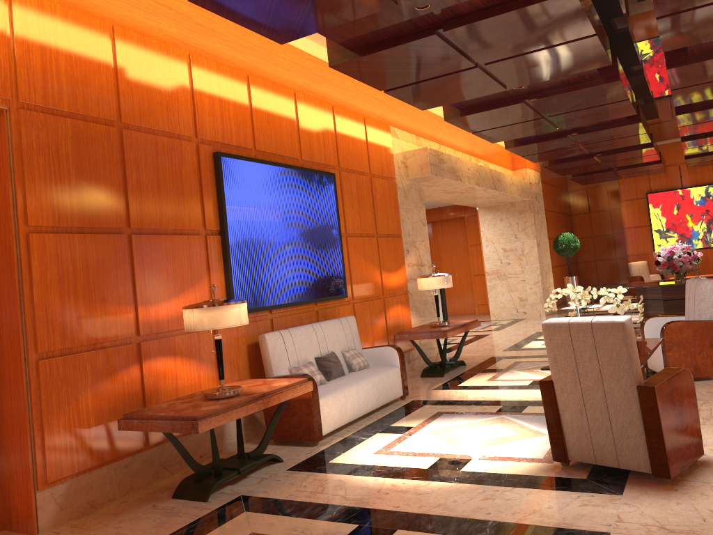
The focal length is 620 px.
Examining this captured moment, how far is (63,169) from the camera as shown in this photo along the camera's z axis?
163 inches

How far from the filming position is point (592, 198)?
66.7 ft

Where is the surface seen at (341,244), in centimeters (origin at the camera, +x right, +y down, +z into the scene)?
(-17, 2, 711)

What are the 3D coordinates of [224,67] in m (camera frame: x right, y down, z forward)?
(-1.23, -1.64, 5.75)

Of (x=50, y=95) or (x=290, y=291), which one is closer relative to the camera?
(x=50, y=95)

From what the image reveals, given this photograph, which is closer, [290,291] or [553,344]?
[553,344]

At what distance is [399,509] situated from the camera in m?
3.54

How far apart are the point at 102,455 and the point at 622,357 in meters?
3.38

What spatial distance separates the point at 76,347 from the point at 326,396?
2093 mm

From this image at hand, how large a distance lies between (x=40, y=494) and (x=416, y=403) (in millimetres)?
3603

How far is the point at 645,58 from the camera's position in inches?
366

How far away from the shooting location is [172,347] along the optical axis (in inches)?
189

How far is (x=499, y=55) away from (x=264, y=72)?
7.72 ft

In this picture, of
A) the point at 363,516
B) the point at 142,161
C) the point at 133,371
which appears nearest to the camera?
the point at 363,516

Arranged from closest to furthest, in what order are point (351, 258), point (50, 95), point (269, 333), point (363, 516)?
1. point (363, 516)
2. point (50, 95)
3. point (269, 333)
4. point (351, 258)

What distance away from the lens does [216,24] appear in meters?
5.77

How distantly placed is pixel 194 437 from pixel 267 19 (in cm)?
328

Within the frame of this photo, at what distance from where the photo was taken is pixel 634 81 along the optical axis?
34.5ft

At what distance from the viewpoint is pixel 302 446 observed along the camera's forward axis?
5.12 metres

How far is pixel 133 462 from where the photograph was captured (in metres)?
4.41

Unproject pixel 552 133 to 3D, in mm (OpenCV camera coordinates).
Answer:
(3242, -1809, 10205)

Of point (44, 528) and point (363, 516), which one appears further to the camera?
point (44, 528)

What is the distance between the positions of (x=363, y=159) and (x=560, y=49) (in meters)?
2.94
